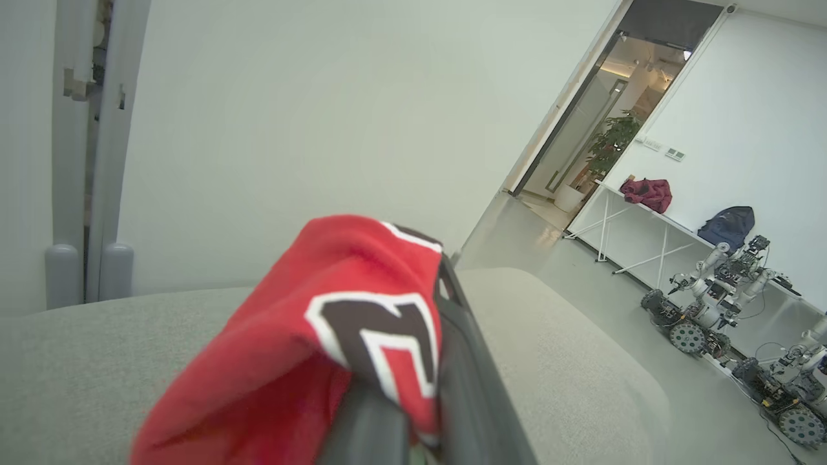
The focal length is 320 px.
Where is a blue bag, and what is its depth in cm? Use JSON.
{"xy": [726, 226], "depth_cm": 254.3}
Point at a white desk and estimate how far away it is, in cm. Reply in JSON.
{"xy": [687, 231], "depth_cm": 277.8}
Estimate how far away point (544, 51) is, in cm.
81.2
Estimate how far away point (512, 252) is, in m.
2.507
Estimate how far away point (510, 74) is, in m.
0.795
